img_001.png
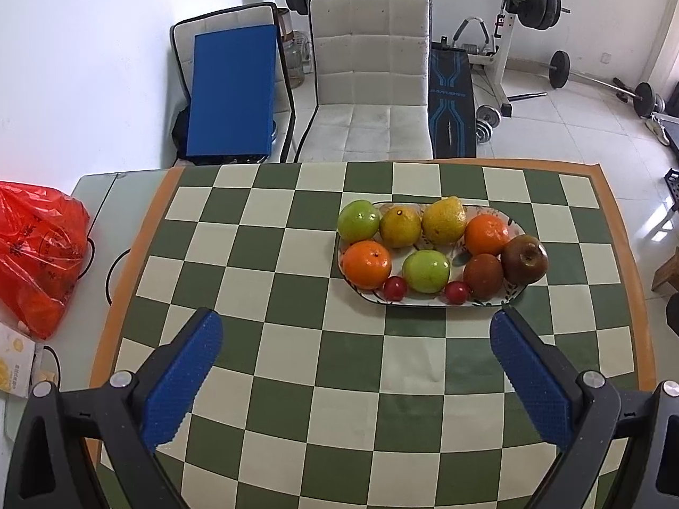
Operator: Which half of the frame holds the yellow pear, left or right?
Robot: Right.
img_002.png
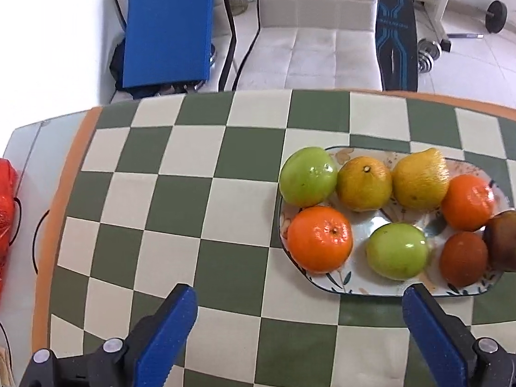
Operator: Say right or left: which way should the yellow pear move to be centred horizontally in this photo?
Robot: Left.
